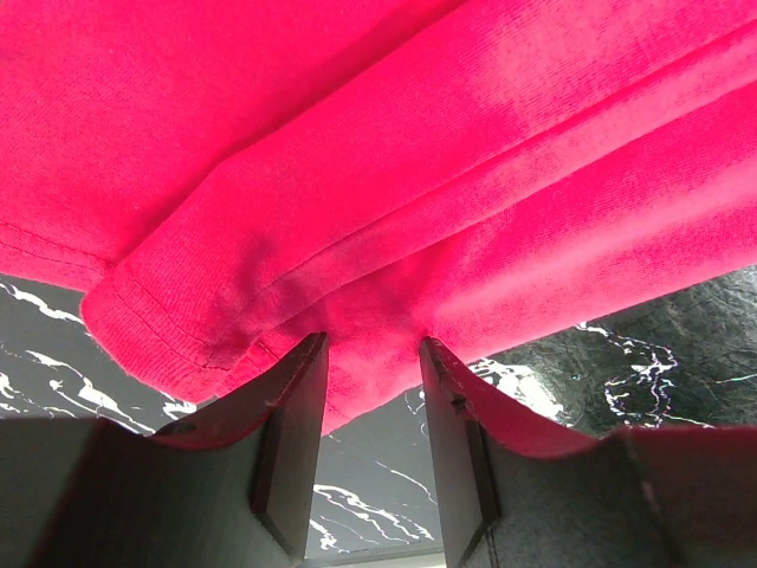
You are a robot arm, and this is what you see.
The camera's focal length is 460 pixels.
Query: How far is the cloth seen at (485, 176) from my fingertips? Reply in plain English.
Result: The cloth seen at (485, 176) sits 2.6in from the gripper's fingertips.
